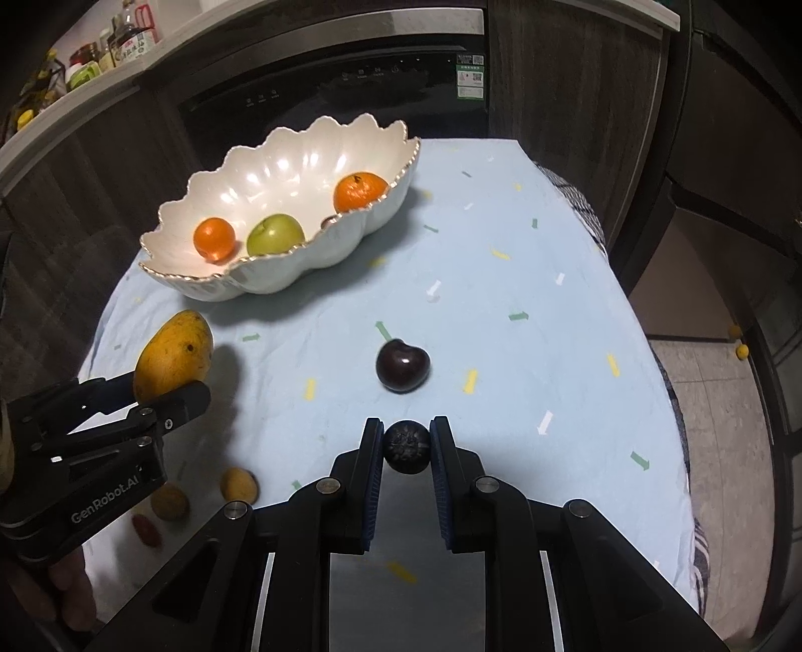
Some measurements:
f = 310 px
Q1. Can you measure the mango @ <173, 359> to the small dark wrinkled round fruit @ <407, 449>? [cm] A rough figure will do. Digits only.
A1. 13

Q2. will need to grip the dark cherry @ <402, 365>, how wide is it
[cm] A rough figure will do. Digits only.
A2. 3

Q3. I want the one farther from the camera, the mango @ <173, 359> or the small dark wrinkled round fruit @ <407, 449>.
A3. mango

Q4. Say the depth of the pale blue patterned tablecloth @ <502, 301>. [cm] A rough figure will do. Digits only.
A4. 20

